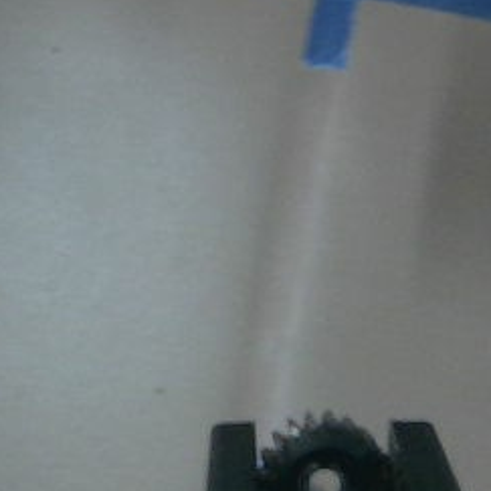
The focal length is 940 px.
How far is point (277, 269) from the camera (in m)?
0.227
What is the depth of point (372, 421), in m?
0.232
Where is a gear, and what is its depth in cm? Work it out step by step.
Position in the image: (326, 475)
Edge pixels: (259, 486), (390, 486)
Size in pixels = 390 - 259 = 131 px
Real size ≈ 1.9 cm
Distance from the camera = focal length * real size / size in pixels = 940 * 1.9 / 131 = 13.6 cm
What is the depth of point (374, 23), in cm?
21.5
